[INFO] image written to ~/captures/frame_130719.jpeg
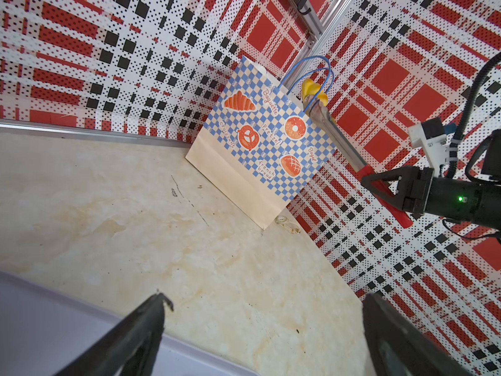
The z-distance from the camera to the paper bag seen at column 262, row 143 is 47.0 centimetres.
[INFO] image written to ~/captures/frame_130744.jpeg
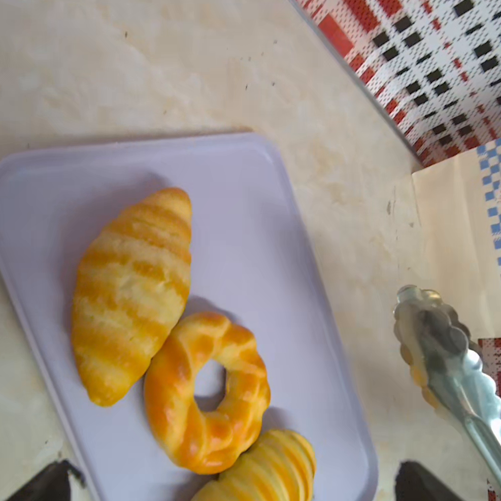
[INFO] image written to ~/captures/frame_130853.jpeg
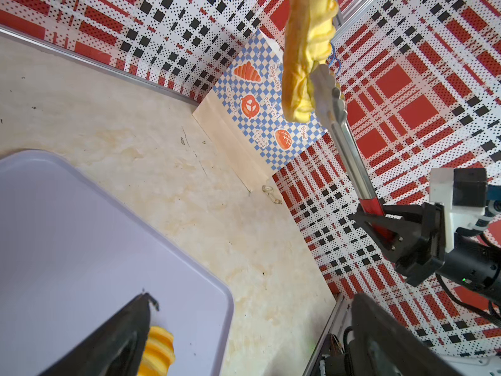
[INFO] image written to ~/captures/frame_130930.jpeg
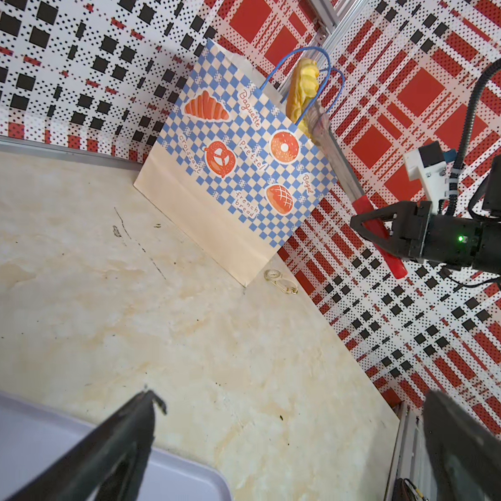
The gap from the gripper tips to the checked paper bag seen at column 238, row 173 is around 41.3 centimetres.
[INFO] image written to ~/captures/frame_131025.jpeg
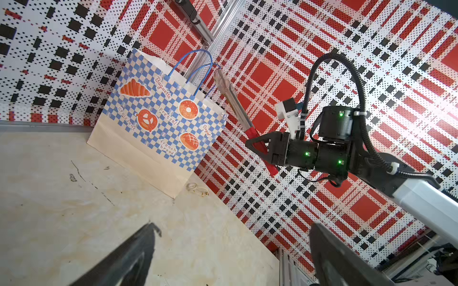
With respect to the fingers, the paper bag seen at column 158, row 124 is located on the left.
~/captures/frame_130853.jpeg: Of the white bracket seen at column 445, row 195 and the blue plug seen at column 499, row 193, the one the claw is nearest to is the white bracket.
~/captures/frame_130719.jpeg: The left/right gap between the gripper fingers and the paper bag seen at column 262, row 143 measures 0.2 centimetres to the right.
